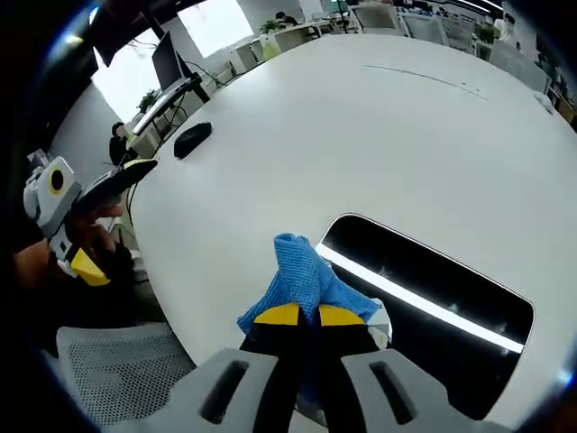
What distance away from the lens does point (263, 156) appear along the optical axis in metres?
0.235

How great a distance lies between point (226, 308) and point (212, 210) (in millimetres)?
122

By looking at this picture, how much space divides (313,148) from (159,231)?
266 millimetres

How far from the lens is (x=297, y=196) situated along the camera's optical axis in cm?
18.6

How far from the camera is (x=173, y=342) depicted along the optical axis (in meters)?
0.152

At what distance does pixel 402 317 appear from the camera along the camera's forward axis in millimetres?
105

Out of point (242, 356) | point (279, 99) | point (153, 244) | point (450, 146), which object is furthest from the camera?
point (279, 99)

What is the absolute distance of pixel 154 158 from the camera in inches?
17.57

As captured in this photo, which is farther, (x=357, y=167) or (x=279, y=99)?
(x=279, y=99)

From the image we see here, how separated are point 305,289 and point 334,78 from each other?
1.286 ft

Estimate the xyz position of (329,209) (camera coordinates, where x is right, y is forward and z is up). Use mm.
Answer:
(29, 168, 8)

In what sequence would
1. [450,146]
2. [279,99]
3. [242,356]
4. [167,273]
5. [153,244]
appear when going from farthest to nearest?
[279,99]
[153,244]
[167,273]
[450,146]
[242,356]

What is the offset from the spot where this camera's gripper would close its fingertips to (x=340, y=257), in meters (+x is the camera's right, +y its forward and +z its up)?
(0.022, 0.014, 0.025)

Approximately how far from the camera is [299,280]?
9.9 cm

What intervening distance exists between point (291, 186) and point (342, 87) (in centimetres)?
22.9

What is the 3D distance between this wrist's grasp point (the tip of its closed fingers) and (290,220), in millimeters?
74

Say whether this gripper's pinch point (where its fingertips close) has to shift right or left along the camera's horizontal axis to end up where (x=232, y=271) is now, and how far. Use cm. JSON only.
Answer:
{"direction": "left", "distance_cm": 7.4}

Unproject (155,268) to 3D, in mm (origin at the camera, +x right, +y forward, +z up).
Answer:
(-206, 213, -72)

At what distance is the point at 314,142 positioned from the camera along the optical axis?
8.57 inches

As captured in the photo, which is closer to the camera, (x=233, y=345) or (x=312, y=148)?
(x=233, y=345)

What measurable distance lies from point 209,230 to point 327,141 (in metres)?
0.175

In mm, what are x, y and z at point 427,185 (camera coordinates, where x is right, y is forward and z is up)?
(123, 146, 31)

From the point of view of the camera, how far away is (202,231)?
209mm

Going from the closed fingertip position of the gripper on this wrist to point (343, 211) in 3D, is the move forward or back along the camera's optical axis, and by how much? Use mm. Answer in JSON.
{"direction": "forward", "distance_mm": 35}

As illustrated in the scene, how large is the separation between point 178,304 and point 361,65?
0.555m

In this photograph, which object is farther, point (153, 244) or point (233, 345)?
point (153, 244)

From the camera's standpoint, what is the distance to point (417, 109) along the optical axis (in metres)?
0.196
